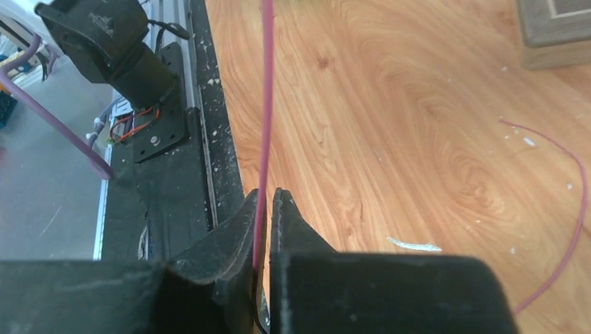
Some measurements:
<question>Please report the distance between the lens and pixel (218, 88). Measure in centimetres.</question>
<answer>Roughly 44.0 centimetres.</answer>
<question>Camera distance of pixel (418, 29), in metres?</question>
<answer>Approximately 0.337 metres.</answer>
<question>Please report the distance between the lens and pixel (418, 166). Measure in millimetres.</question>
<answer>Its depth is about 266 millimetres.</answer>
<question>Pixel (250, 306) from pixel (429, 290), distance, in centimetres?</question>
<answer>7.2 centimetres or so.</answer>
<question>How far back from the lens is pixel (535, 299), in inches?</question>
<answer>Roughly 7.8 inches from the viewpoint.</answer>
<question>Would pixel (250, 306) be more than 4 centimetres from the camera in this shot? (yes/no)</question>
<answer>Yes</answer>
